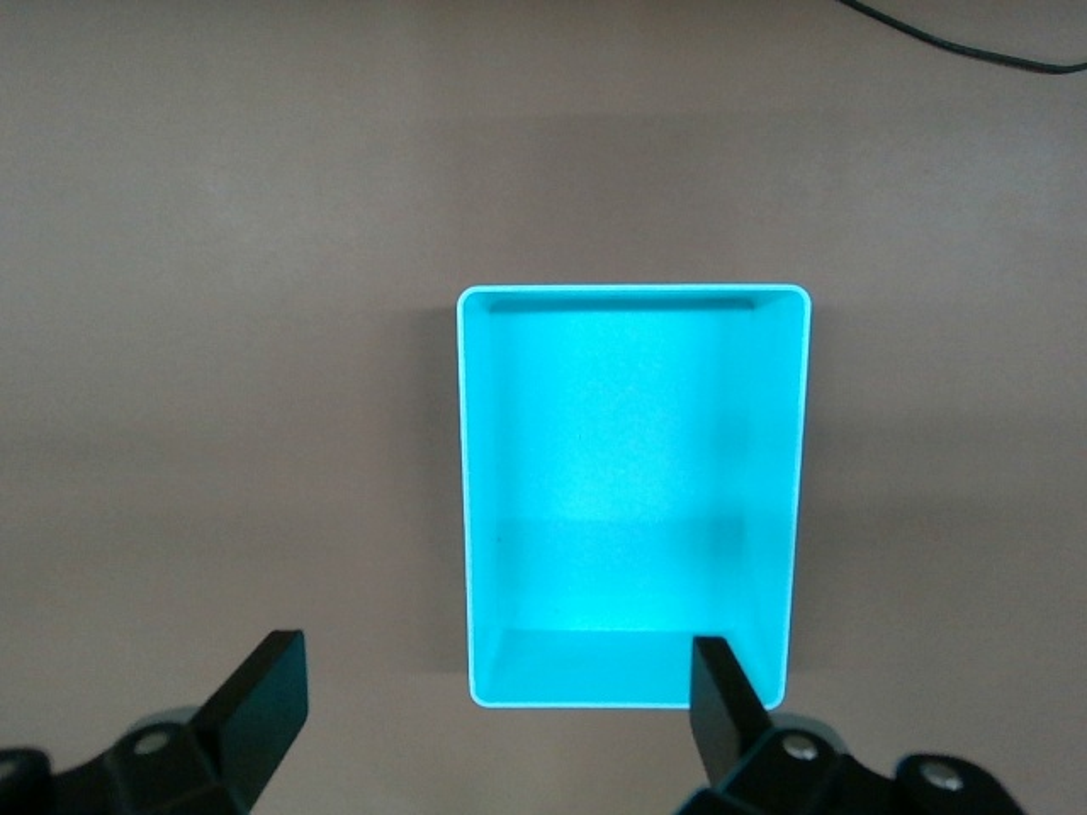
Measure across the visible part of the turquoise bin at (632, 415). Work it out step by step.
Real size: about 24.5 cm
Opposite edges: (464, 495), (797, 495)
Apparent size = 797 - 464 = 333 px
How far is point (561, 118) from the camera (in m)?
0.52
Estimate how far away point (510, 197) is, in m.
0.54
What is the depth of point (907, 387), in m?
0.55
